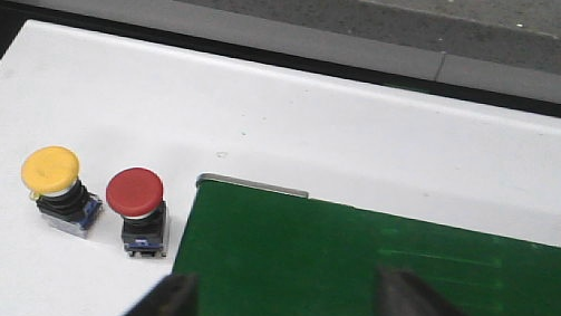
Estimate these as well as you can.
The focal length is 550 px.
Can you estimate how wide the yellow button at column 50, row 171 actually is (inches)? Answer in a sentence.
The yellow button at column 50, row 171 has a width of 1.5 inches.

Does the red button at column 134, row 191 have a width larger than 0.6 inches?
Yes.

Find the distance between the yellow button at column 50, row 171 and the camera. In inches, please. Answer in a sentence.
The depth of the yellow button at column 50, row 171 is 14.9 inches.

